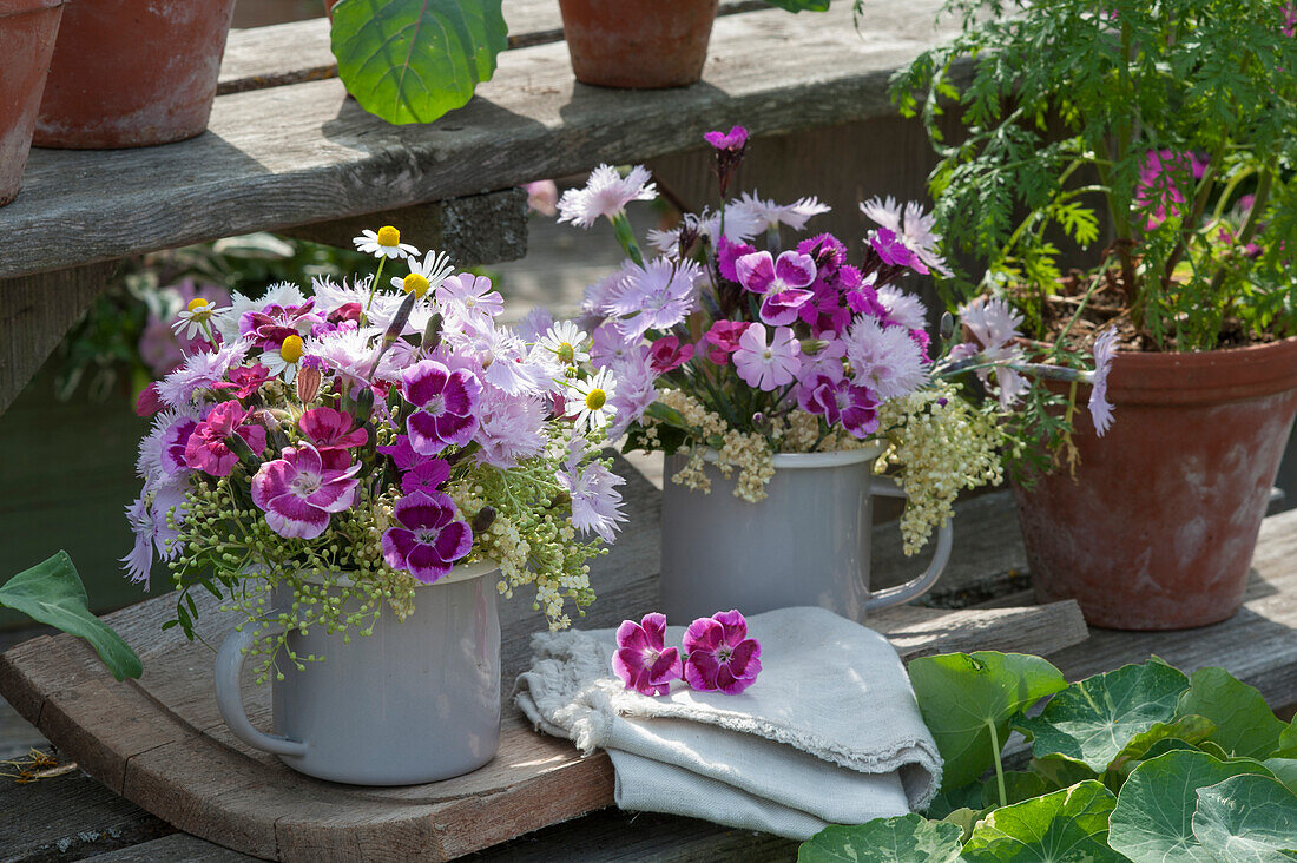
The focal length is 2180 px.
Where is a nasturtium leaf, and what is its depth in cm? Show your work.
Position in the image: (884, 842)
Endpoints: (798, 849), (961, 835)
Span in pixels = sqrt((961 - 798)^2 + (849 - 835)^2) = 164 px
Real span ≈ 5.8 cm
Depth = focal length * real span / span in pixels = 2180 * 5.8 / 164 = 77.1 cm
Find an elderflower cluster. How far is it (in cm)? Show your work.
Position in the image: (936, 454)
Endpoints: (917, 552), (948, 382)
Span in pixels = sqrt((948 - 917)^2 + (552 - 382)^2) = 173 px
Real span ≈ 7.3 cm
Depth = focal length * real span / span in pixels = 2180 * 7.3 / 173 = 92.0 cm
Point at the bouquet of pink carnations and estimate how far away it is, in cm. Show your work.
Position in the image: (374, 449)
Endpoints: (140, 465), (604, 434)
Span in pixels = sqrt((604 - 140)^2 + (465 - 434)^2) = 465 px
Real span ≈ 16.4 cm
Depth = focal length * real span / span in pixels = 2180 * 16.4 / 465 = 76.9 cm
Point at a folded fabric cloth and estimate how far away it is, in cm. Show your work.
Position in the image: (752, 736)
Endpoints: (519, 705), (935, 748)
Span in pixels = sqrt((935 - 519)^2 + (748 - 705)^2) = 418 px
Real span ≈ 15.7 cm
Depth = focal length * real span / span in pixels = 2180 * 15.7 / 418 = 81.9 cm
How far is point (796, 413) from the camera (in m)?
0.91
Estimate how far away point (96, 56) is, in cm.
91.4
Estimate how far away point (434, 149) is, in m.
0.96
